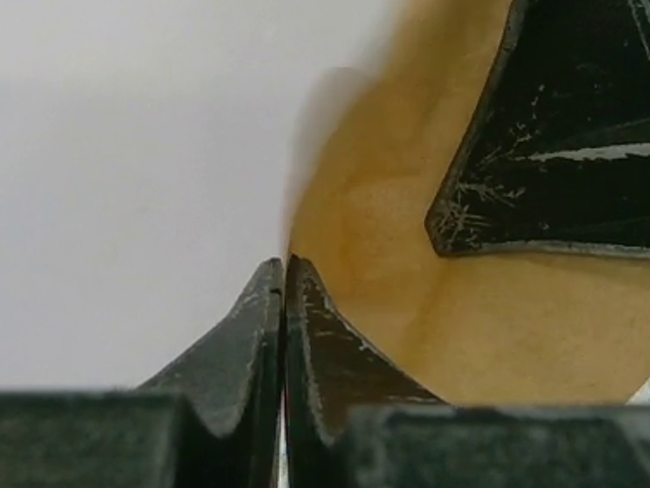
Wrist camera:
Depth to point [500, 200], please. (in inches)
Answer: around 7 inches
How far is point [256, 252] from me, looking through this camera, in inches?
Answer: around 28 inches
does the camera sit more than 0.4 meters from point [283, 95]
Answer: yep
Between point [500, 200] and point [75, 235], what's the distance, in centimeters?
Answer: around 57 centimeters
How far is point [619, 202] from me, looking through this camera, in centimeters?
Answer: around 15 centimeters
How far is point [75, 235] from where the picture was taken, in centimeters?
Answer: around 65 centimeters
